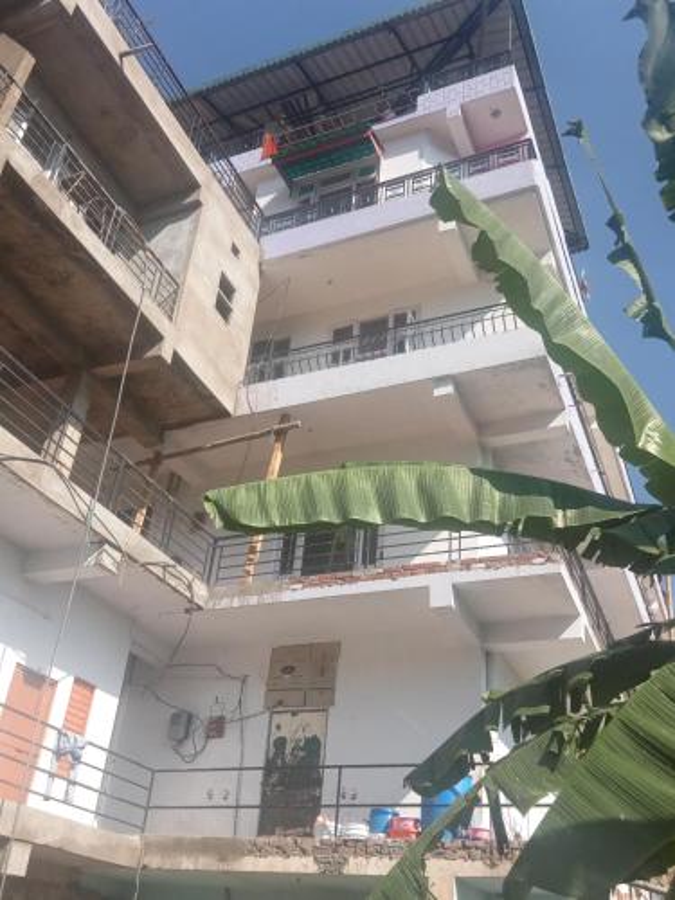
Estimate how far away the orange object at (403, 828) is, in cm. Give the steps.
Edges: (387, 829), (421, 828)
Actual span ≈ 38.0 cm
Apparent span = sqrt((421 - 387)^2 + (829 - 828)^2) = 34 px
Focal length ≈ 880 px
Depth = focal length * actual span / apparent span = 880 * 38.0 / 34 = 983.5 cm
